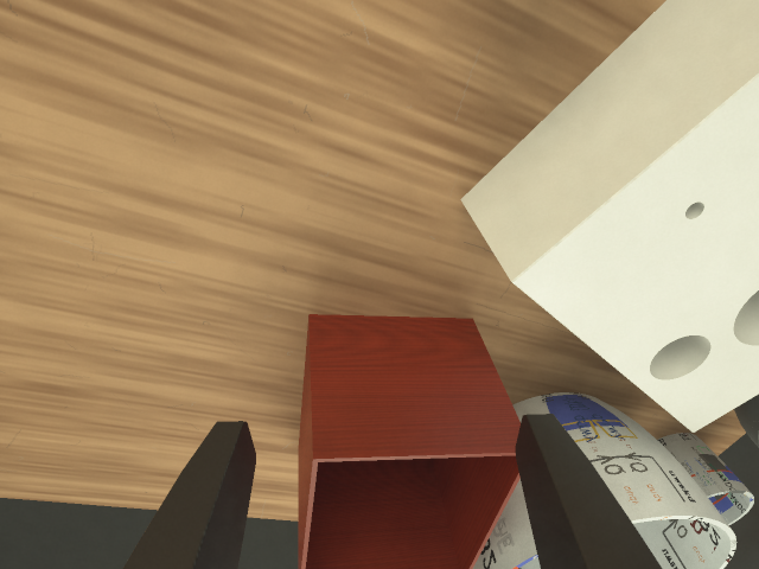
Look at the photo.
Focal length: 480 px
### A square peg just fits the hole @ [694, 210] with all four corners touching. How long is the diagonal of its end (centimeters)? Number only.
0.6

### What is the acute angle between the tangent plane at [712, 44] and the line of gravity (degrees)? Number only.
0

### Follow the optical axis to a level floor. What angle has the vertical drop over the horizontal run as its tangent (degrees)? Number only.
53

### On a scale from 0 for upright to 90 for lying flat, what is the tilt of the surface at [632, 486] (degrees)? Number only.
2

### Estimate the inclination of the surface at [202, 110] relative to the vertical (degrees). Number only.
90

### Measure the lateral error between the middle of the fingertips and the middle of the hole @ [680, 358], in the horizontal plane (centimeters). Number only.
12.8

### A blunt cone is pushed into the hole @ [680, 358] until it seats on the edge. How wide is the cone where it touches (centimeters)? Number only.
2.4

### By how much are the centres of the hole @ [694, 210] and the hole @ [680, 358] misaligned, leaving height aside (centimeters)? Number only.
7.0

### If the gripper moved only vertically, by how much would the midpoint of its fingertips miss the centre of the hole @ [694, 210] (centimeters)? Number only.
10.9

